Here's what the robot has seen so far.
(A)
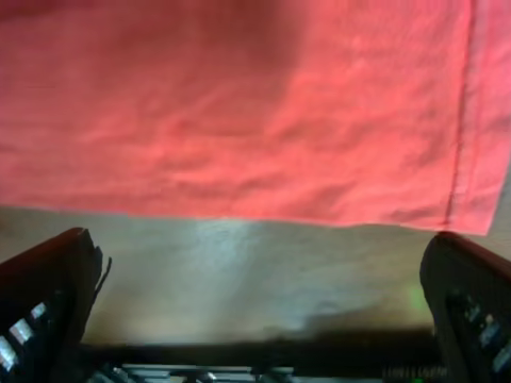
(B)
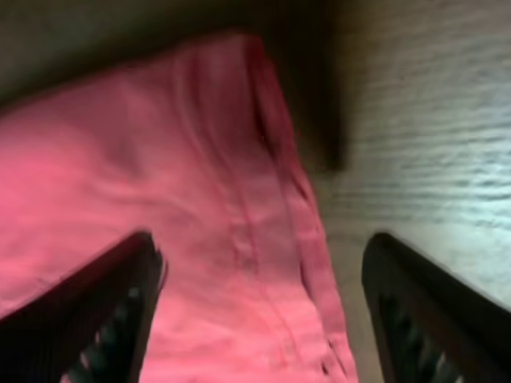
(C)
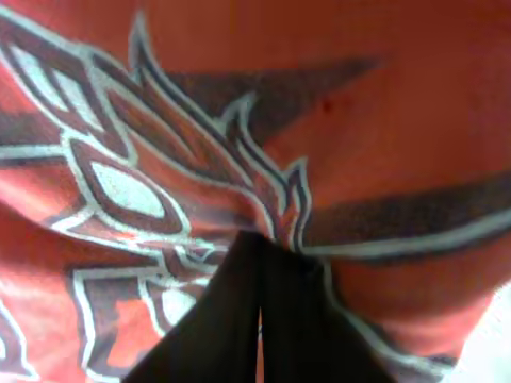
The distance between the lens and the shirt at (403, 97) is 2.8 in.
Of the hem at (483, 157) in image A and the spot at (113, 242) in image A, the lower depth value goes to the hem at (483, 157) in image A.
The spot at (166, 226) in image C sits 3.7 in from the camera.
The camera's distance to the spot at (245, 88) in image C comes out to 2.9 in.
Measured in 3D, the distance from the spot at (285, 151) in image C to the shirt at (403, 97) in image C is 1.1 in.
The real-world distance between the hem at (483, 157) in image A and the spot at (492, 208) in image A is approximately 1.1 in.
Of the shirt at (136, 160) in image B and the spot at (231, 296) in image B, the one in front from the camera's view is the shirt at (136, 160) in image B.
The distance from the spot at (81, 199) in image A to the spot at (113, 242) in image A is 1.6 in.
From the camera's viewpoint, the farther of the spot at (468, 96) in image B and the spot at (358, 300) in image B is the spot at (358, 300) in image B.
